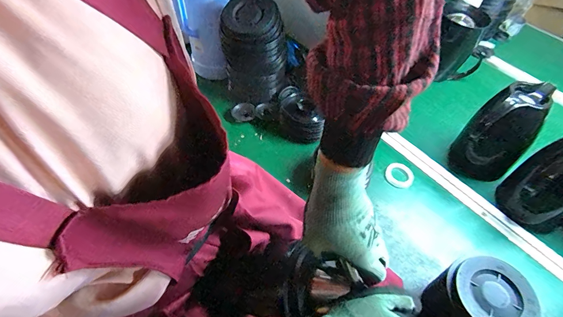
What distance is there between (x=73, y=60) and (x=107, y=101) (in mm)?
24

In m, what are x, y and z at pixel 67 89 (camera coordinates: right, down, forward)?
(-0.103, -0.033, 0.157)

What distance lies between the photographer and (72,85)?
157 millimetres

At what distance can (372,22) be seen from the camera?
0.223 metres

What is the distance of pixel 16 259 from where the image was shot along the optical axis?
17.4 centimetres

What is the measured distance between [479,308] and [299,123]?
0.474m

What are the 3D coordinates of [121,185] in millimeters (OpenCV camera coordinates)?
(-100, 17, 204)

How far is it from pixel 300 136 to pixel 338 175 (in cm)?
44.9

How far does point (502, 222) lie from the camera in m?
0.637

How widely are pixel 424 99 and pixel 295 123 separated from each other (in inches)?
15.75

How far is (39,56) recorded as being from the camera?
0.145m

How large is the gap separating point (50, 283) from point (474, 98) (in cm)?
96.9

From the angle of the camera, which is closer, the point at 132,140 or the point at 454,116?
the point at 132,140

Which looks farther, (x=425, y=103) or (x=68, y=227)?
(x=425, y=103)

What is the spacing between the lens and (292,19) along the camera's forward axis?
857mm

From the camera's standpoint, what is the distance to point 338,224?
0.318 meters

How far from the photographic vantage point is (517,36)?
1.068 m

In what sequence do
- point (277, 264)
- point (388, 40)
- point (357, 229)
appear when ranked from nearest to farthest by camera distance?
point (388, 40) < point (357, 229) < point (277, 264)

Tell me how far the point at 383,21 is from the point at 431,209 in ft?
1.746

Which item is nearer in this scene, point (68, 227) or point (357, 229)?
point (68, 227)

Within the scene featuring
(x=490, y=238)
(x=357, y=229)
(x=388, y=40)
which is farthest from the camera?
(x=490, y=238)

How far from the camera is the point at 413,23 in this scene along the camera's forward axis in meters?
0.223

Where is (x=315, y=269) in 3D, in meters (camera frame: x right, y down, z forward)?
(0.041, 0.136, 0.401)
